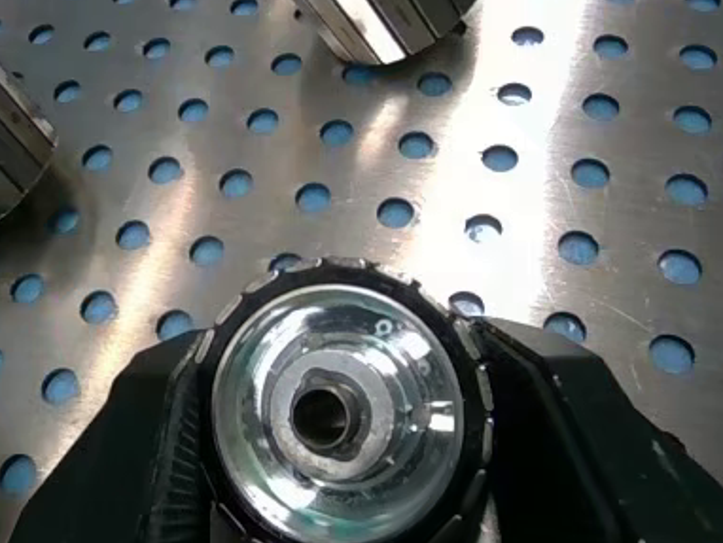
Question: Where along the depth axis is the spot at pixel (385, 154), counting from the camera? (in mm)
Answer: 145 millimetres.

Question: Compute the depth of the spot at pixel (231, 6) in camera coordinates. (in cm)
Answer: 17.3 centimetres.

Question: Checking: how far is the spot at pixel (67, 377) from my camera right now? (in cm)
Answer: 12.8 centimetres.

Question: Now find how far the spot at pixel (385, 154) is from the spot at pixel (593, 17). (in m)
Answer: 0.052 metres.

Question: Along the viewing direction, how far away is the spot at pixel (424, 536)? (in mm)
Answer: 89 millimetres.

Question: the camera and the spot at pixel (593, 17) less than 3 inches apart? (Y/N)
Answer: N.

